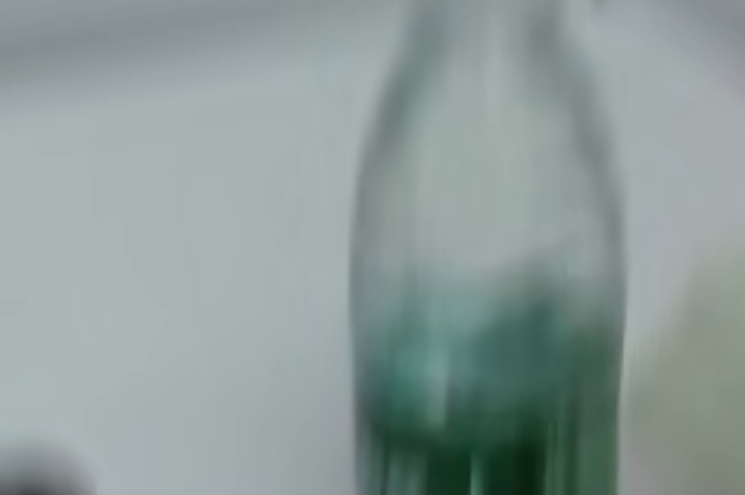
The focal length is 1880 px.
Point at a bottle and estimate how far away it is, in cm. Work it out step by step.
Pixel: (490, 235)
Opposite edges: (356, 238), (621, 238)
Span in the image = 621 - 356 = 265 px
Physical span ≈ 5.6 cm
Distance from the camera = focal length · physical span / span in the image = 1880 · 5.6 / 265 = 39.7 cm
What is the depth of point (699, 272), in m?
0.626
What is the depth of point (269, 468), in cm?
53.2
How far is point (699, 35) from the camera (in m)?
0.792
